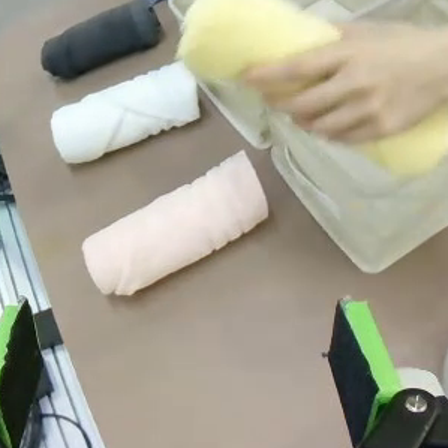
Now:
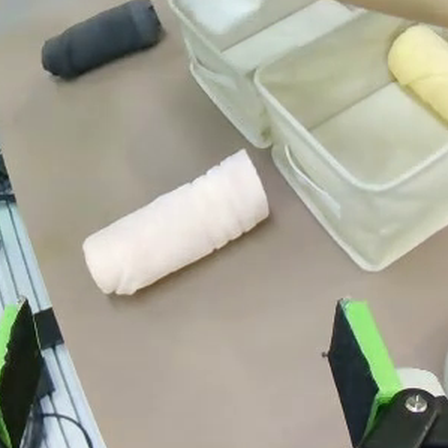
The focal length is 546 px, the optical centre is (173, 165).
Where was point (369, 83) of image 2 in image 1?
hidden
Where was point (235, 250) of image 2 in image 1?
[235, 251]
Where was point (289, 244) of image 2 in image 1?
[289, 246]
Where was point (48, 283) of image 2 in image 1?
[47, 284]
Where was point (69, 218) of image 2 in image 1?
[69, 218]
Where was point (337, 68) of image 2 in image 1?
hidden
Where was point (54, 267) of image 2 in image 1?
[54, 267]
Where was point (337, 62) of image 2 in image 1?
hidden
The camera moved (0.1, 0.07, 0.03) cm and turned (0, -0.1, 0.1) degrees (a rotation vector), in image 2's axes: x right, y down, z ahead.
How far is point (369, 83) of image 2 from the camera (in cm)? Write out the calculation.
Match in image 1: hidden, so can't triangulate
Depth by eye ≈ 68.5 cm
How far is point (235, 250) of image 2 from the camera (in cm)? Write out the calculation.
Match in image 1: (235, 251)
Lens distortion: small
Without the rotation = (235, 251) rotated by (0, 0.1, -0.1) degrees = (236, 251)
Parallax in x = 236 - 235 = 1 px, too small to triangulate
Depth by eye ≈ 62.6 cm
